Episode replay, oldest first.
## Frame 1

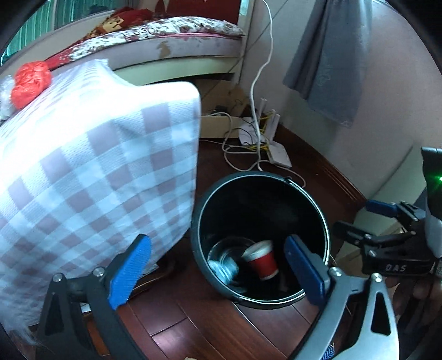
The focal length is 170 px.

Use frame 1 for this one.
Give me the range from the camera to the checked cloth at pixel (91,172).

about 2.8 inches

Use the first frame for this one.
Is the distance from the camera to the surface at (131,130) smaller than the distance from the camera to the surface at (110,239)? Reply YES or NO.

YES

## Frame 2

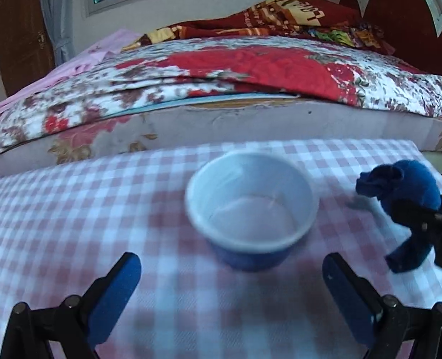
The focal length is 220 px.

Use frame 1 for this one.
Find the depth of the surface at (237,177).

about 11.9 inches

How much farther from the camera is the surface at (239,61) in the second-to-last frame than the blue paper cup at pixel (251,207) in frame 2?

21.0 inches

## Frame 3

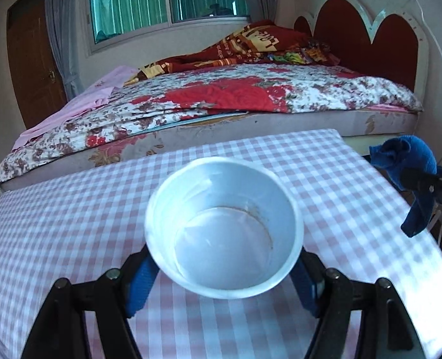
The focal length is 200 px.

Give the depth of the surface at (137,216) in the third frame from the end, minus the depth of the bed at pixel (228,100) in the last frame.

-13.0 inches

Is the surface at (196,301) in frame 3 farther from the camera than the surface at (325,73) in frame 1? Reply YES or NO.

NO

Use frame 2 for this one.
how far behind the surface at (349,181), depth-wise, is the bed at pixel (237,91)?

about 3.8 inches

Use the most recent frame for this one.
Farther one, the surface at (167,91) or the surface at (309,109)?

the surface at (167,91)

